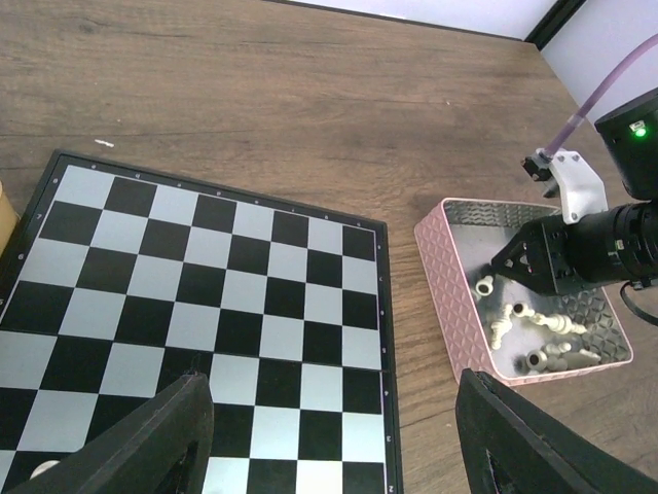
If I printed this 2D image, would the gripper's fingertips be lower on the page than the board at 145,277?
Yes.

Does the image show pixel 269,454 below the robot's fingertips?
Yes.

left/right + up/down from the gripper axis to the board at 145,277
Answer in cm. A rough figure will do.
Shift 13 centimetres left and 6 centimetres down.

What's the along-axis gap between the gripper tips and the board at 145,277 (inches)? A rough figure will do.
Looks like 7 inches.

